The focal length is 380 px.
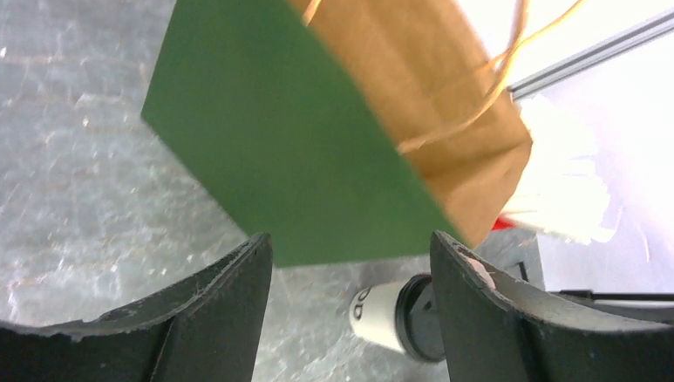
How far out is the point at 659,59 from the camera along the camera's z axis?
0.609 metres

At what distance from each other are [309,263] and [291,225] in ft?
0.173

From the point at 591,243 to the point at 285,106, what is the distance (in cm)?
69.4

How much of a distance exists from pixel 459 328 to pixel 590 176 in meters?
0.402

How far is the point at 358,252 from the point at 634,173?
619 mm

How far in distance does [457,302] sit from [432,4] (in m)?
0.207

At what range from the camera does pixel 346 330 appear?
45.0 centimetres

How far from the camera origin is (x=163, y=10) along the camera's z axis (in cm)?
41.8

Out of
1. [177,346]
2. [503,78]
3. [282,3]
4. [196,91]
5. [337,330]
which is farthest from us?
[337,330]

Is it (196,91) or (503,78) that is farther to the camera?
(196,91)

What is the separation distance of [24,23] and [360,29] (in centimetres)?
30.3

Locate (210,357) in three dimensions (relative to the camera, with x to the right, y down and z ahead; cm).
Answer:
(-2.8, 3.8, 8.6)

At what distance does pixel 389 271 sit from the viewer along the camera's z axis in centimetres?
50.4

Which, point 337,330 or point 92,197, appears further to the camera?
point 337,330

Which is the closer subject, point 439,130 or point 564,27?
point 439,130

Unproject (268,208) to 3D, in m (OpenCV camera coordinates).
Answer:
(-0.058, 0.015, 0.327)

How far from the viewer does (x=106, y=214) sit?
0.346m

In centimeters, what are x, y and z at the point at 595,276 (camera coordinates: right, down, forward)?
(47.6, 15.8, 66.3)

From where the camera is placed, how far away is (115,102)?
0.371m

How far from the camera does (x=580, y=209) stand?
1.272ft

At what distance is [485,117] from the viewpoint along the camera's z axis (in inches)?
10.37

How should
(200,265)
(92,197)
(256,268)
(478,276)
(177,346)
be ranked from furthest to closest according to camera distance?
(200,265), (92,197), (256,268), (478,276), (177,346)

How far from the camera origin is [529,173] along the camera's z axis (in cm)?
35.1
